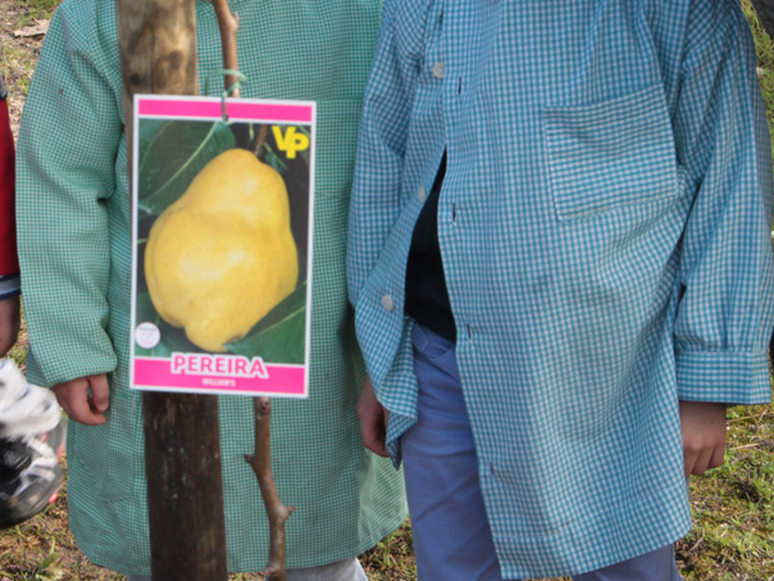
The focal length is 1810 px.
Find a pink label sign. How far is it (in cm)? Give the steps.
Pixel: (221, 245)
Edges: (221, 101), (221, 391)
Span in the image = 391 - 101 = 290 px
Physical span ≈ 20.2 cm
Depth = focal length · physical span / span in the image = 1810 · 20.2 / 290 = 126.1 cm
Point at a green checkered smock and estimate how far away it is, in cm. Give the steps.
Pixel: (95, 262)
Edges: (197, 5), (233, 570)
Span in the image = √((233 - 197)² + (570 - 5)²) = 566 px
Physical span ≈ 53.3 cm
Depth = focal length · physical span / span in the image = 1810 · 53.3 / 566 = 170.4 cm
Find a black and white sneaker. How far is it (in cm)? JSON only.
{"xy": [22, 475], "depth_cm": 215.8}
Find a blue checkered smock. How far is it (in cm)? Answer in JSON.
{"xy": [573, 226], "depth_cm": 154.5}
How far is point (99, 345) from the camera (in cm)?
170.7
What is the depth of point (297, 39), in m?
1.68
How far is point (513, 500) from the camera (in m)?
1.60
